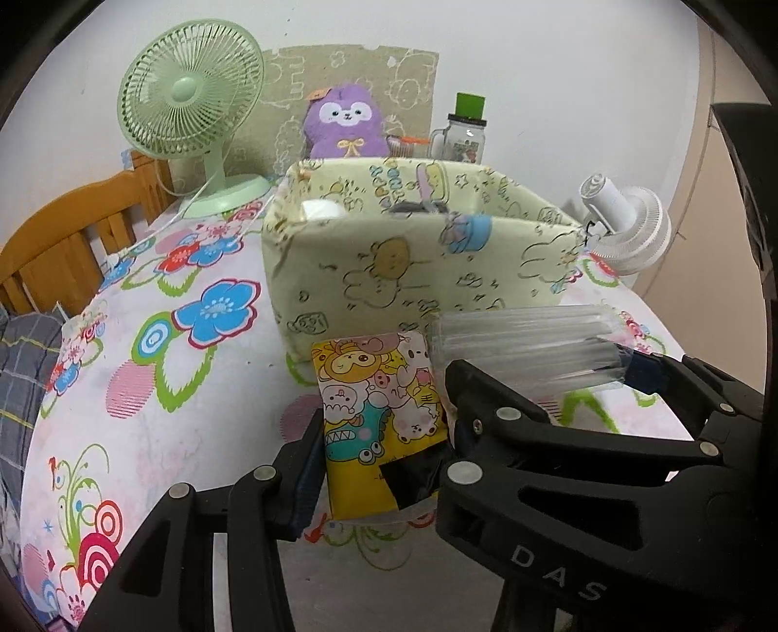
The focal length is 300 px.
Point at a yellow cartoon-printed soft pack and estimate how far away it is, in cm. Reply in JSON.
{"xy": [379, 394], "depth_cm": 11.0}
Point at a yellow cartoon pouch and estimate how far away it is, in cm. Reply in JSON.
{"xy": [377, 268], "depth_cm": 14.4}
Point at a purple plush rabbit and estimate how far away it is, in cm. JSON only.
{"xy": [341, 126], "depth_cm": 39.7}
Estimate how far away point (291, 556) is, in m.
0.111
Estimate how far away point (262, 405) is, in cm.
16.9
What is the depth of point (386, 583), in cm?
10.6
